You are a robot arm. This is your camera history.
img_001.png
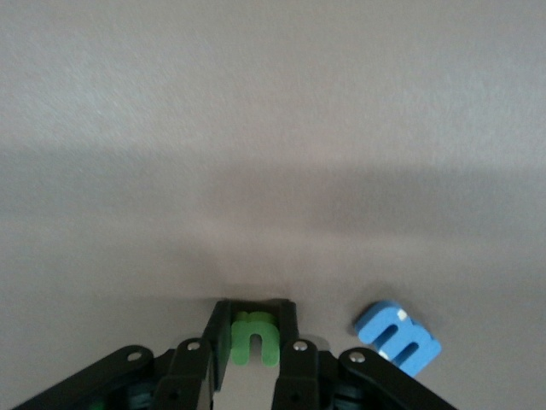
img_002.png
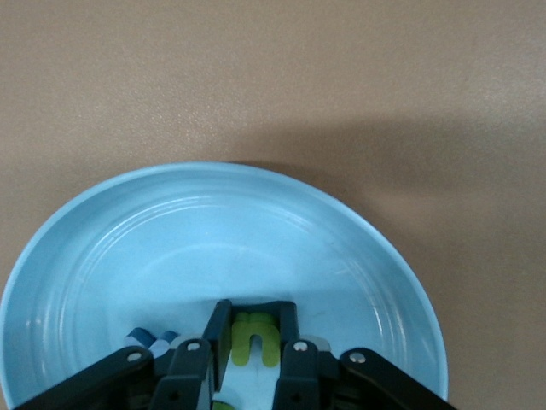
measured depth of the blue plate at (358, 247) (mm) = 138
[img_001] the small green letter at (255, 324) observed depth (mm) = 147
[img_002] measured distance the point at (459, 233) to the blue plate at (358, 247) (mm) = 49
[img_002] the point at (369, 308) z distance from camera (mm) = 152
